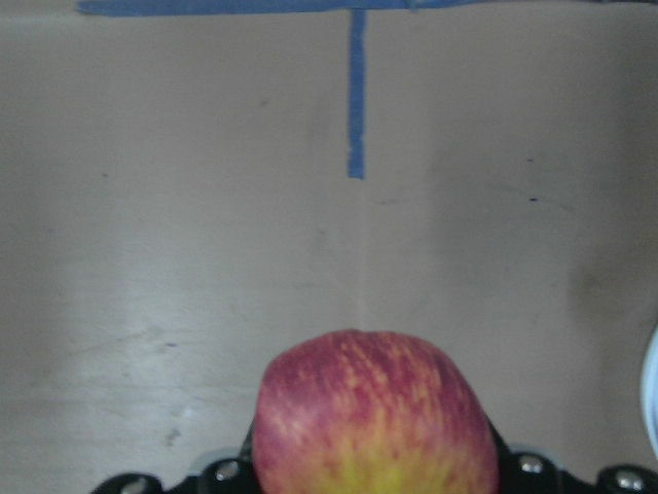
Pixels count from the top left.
From pixel (156, 338), how far is pixel (606, 423)? Measure in cm. Format: JSON
=> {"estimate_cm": 28.9}
How far does the camera sit from pixel (158, 116)? Measure in cm. Format: JSON
=> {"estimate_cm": 28.4}
In this picture, how far from the camera is pixel (5, 224)? Measure in cm. Format: JSON
=> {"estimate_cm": 29.1}
How far is pixel (205, 209) away from pixel (158, 116)? Measure in cm. Format: JSON
=> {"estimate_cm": 6.1}
Pixel (205, 209) is how far from the camera? Measure in cm. Format: JSON
=> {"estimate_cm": 29.0}
what depth is pixel (8, 74) at
Measure in cm. Format: JSON
=> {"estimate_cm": 28.2}
i need the depth for pixel (262, 339)
Measure in cm. Format: JSON
=> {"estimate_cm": 29.7}
the camera and pixel (606, 423) more than 55 cm apart? Format: JSON
=> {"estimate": false}
